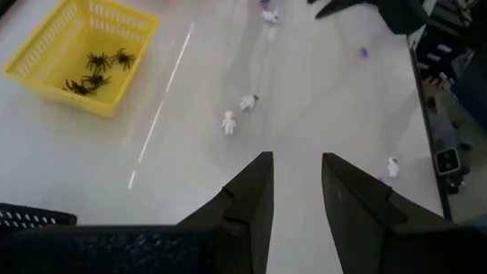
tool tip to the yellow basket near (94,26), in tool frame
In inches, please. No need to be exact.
10 left, 1 up and 13 forward
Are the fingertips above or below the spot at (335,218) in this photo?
Above.
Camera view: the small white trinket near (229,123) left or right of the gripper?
left
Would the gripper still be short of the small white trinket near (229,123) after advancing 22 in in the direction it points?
No.
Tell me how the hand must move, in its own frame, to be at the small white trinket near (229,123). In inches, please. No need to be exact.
3 left, 4 down and 12 forward
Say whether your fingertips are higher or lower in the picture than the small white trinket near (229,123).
Lower.
